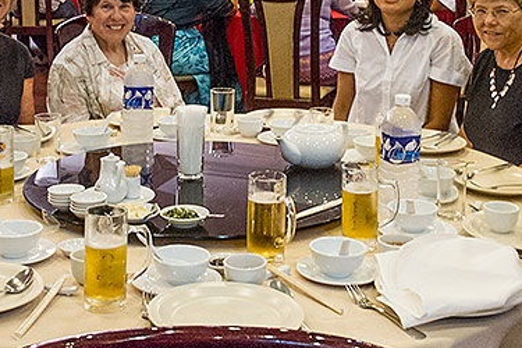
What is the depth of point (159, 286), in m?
1.830
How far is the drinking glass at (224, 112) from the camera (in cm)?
318.9
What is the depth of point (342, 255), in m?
1.875
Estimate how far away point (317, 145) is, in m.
2.615
